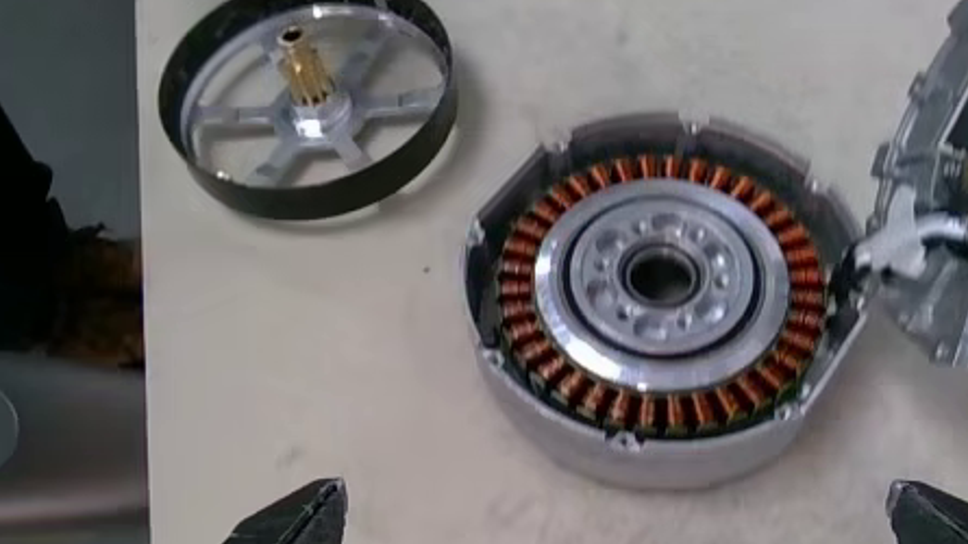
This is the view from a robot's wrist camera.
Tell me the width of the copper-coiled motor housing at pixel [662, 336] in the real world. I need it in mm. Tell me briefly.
Just about 87mm.
